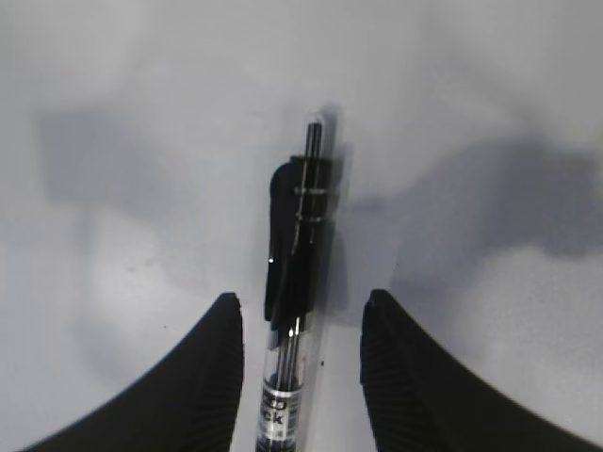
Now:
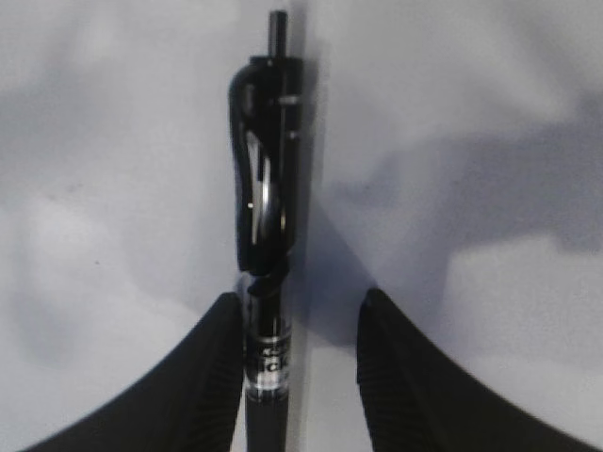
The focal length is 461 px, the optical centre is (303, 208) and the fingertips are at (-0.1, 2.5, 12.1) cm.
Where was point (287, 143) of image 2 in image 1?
[312, 225]
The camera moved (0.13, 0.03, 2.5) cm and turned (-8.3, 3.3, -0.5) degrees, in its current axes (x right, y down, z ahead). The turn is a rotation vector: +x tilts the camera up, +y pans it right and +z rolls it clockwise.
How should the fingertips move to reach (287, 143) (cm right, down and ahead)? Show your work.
Match in image 1: (312, 225)
Lens distortion: small
Without the rotation = (312, 225) rotated by (8.3, -3.3, 0.5) degrees = (286, 158)
Disparity in y = 158 - 143 = 15 px
Pixels from centre = 158 - 208 = -50 px
Depth = (focal length * move down - pixels from centre * move ahead) / disparity = (461 * 0.03 - (-50) * 2.5) / 15 = (13.83 - (-125)) / 15 = 138.83 / 15 = 9.3 cm
Right of the camera = (x - centre x) * depth / focal length = (287 - 303) * 9.3 / 461 = -0.3 cm
Down from the camera = (y - centre y) * depth / focal length = (143 - 208) * 9.3 / 461 = -1.3 cm
From the fingertips = (right, down, depth) - fingertips = (-0.3, -1.3, 9.3) - (-0.1, 2.5, 12.1) = (-0.2, -3.8, -2.8) cm
Between the fingers? no
